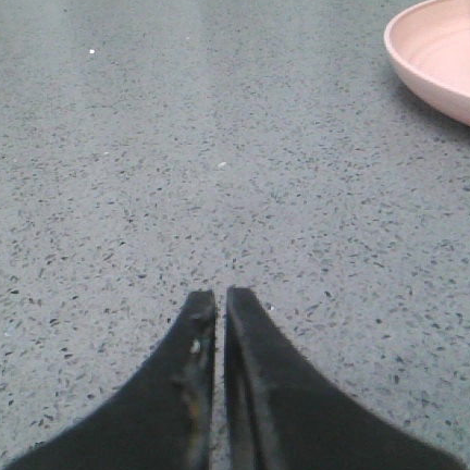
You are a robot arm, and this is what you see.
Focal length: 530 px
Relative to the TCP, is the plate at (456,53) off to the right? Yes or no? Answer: Yes.
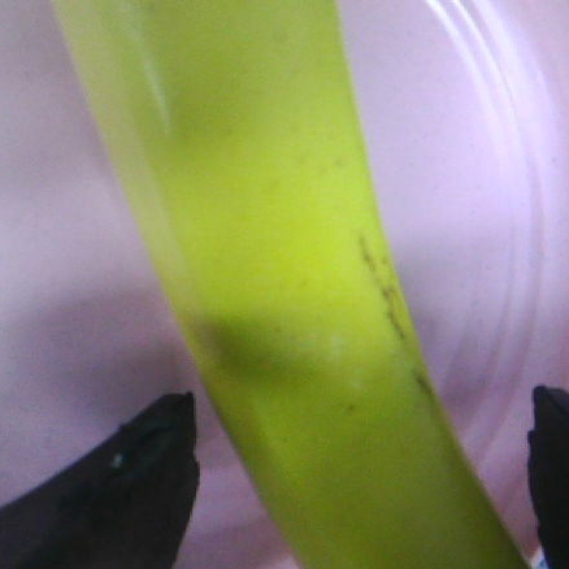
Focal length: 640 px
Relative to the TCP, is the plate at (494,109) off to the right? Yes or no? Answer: Yes.
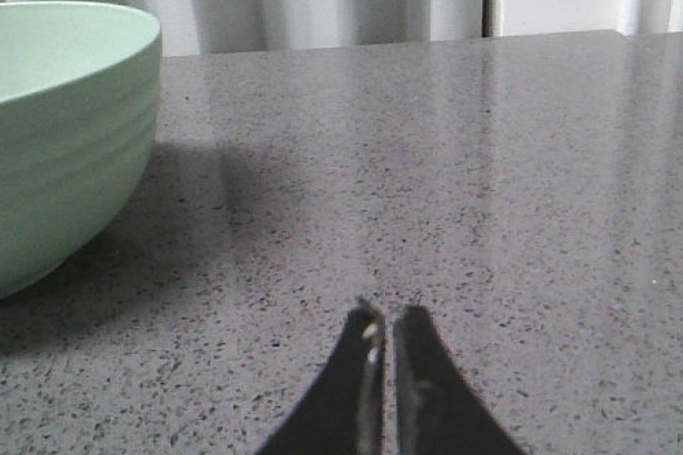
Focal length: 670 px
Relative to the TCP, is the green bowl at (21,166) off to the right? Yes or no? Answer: No.
